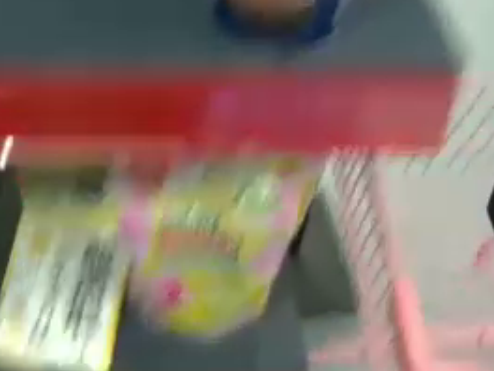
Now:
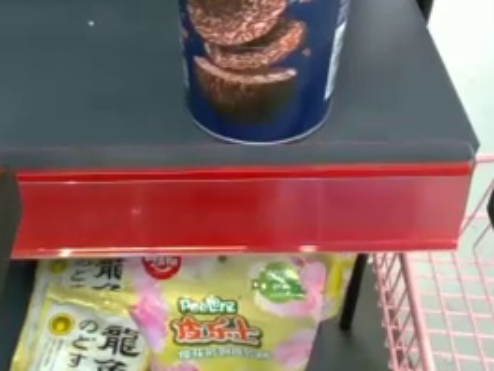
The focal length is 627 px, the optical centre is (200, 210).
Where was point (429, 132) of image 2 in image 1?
[425, 47]
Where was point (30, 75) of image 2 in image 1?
out of view
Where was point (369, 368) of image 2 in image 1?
[316, 293]
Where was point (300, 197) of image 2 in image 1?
[314, 103]
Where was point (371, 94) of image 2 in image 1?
[374, 13]
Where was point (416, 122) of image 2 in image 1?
[414, 39]
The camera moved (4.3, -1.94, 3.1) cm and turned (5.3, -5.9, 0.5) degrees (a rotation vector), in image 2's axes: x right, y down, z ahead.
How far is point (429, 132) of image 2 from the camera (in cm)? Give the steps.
Match in image 1: (425, 47)
Lens distortion: small
Corrected for the turn = (425, 47) rotated by (-5.3, 5.9, -0.5) degrees = (494, 100)
Disparity in x = 494 − 429 = 65 px
Pixels from centre = 494 − 200 = 294 px
Depth = (focal length × move right − pixels from centre × move ahead) / disparity = (627 × 4.3 − 294 × 3.1) / 65 = (2696.1 − 911.4) / 65 = 1784.7 / 65 = 27.5 cm
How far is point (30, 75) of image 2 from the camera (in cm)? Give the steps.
Match in image 1: out of view, so can't triangulate
Depth by eye ≈ 31.0 cm
